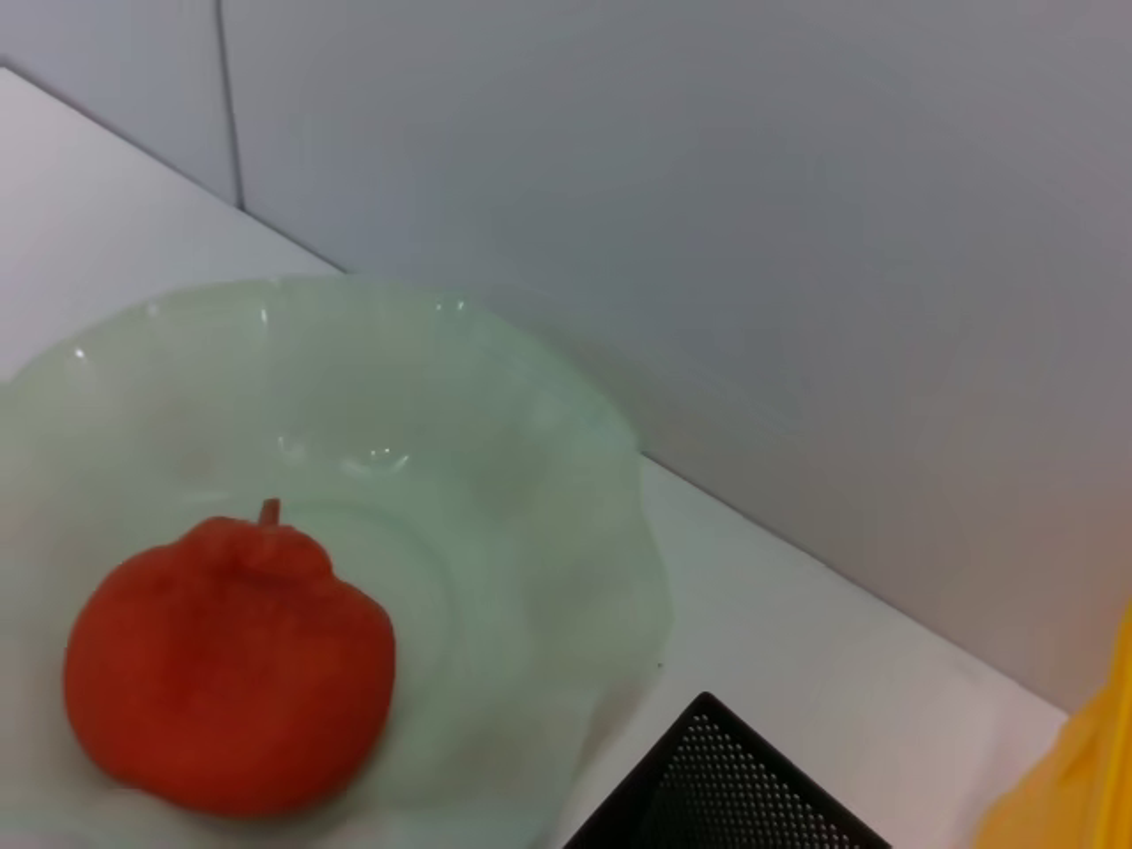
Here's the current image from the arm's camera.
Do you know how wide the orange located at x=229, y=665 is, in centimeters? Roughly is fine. about 9 cm
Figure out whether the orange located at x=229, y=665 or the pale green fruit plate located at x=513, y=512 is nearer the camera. the orange
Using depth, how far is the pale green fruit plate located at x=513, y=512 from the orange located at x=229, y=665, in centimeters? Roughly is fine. about 13 cm
